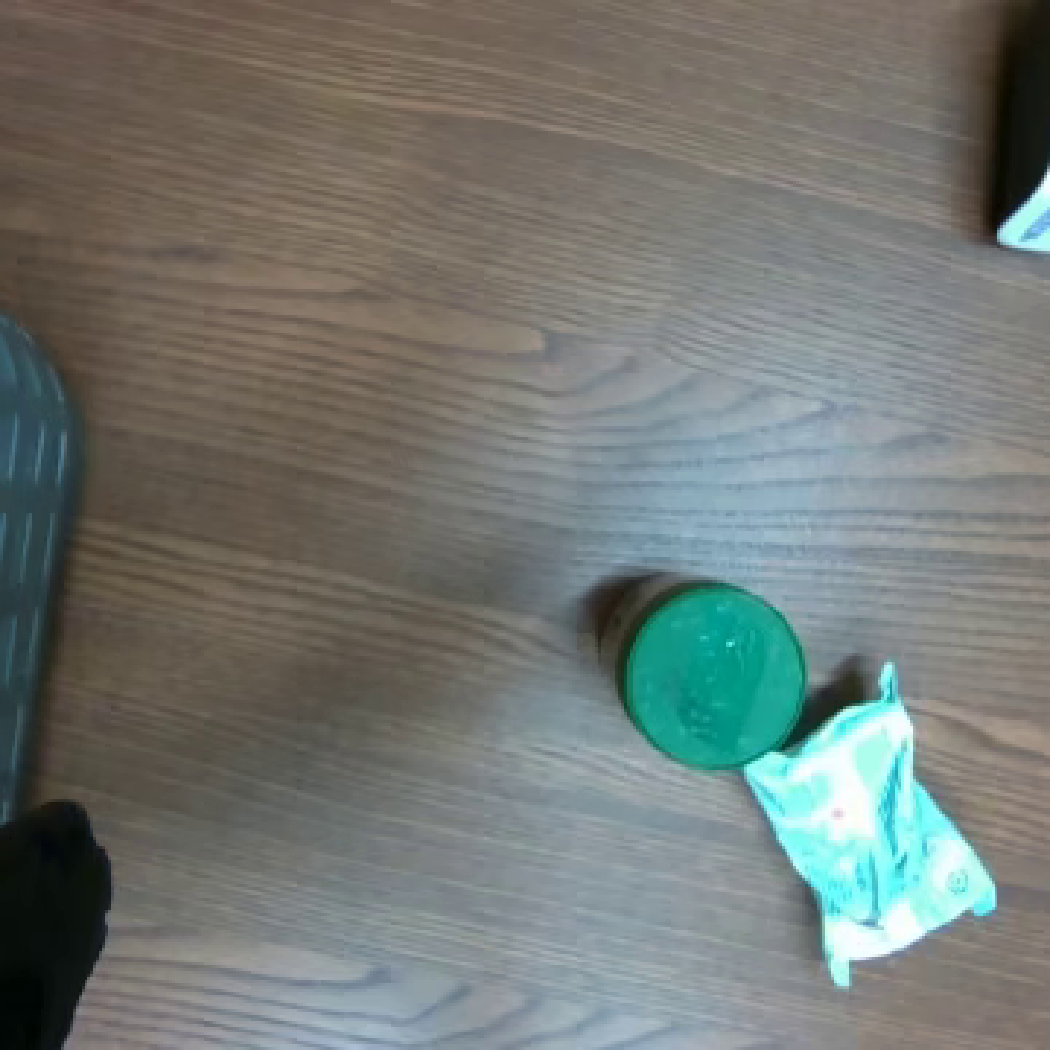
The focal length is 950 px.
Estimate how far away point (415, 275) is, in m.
0.412
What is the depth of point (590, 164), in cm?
41.8
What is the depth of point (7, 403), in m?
0.300
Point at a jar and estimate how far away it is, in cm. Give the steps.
Location: (710, 672)
Edge pixels: (623, 705), (787, 623)
Apparent span = sqrt((787 - 623)^2 + (705 - 623)^2) = 183 px
Physical span ≈ 6.5 cm
Distance from the camera = focal length * physical span / apparent span = 950 * 6.5 / 183 = 33.7 cm
